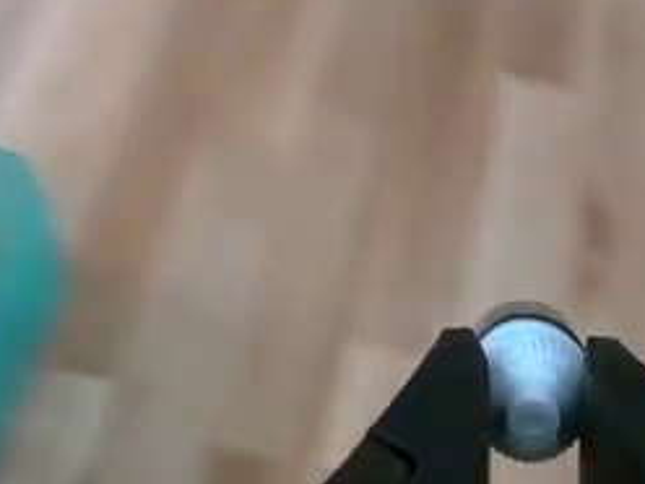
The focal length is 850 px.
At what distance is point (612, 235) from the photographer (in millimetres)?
362

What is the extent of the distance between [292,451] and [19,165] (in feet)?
0.486

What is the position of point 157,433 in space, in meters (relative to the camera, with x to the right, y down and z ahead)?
(-0.061, 0.073, 0.341)

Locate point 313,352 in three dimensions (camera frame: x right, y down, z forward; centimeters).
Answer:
(-0.2, 4.5, 35.0)

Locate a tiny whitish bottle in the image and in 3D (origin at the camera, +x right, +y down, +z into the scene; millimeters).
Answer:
(529, 394), at (23, 17, 93)

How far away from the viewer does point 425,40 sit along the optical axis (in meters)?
0.418

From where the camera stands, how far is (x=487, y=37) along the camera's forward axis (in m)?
0.420

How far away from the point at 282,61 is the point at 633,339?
211mm

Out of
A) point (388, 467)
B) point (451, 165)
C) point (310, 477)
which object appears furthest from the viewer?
point (451, 165)

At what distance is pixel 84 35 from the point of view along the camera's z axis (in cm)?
42.4

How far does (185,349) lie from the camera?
1.162ft

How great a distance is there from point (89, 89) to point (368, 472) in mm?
367

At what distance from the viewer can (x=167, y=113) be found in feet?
1.323

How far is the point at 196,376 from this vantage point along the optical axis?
35.0cm

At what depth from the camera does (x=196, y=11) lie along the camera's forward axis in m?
0.430

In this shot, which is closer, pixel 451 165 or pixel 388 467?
pixel 388 467

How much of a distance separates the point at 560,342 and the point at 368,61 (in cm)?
33.0

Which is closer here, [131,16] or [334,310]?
[334,310]
